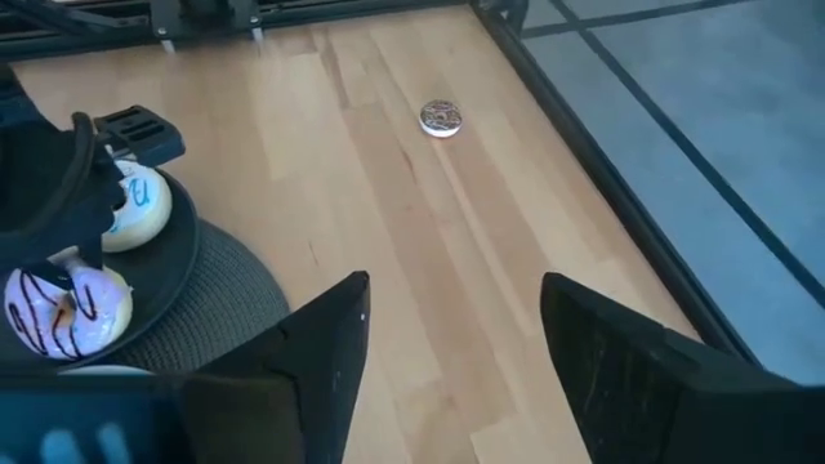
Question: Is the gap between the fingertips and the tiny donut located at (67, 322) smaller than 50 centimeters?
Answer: yes

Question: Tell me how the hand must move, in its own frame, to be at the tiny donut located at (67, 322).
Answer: left by 26.0 centimeters / down by 11.2 centimeters / forward by 16.0 centimeters

